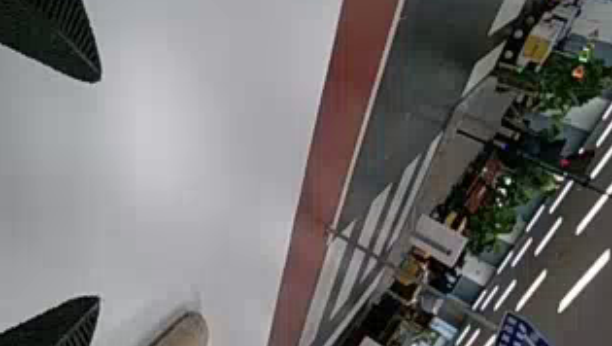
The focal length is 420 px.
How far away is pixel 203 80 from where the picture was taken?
13.72 inches

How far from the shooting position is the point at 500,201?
30.797ft

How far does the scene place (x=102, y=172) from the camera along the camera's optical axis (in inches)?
11.78

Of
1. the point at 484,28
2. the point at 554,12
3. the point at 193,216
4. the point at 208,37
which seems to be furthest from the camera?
the point at 554,12

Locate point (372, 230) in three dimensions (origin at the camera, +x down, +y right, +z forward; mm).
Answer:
(677, 763, 5017)

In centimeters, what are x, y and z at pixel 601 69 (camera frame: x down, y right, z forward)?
(-198.8, 563.9, 863.3)

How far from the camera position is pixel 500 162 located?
944.7 cm

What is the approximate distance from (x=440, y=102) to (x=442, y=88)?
28.7 cm

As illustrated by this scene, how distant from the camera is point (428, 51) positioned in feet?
12.523

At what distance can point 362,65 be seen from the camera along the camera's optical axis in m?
2.777

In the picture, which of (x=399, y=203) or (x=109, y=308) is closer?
(x=109, y=308)

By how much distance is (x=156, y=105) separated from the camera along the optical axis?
31.8 centimetres

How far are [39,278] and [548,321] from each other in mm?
6948

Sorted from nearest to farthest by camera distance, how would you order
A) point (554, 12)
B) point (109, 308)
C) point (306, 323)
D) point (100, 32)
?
point (100, 32), point (109, 308), point (306, 323), point (554, 12)

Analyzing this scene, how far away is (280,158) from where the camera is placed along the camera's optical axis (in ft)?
1.766

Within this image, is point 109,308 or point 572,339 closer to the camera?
point 109,308

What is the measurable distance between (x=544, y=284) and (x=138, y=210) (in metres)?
7.929

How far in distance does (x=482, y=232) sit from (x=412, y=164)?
4.640 m

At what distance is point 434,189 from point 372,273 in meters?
2.017

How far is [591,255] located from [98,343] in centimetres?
710.2

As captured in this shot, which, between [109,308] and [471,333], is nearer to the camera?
[109,308]

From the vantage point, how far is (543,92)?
829.1 centimetres

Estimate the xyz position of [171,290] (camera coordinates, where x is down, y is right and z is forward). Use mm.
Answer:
(132, -151, 456)
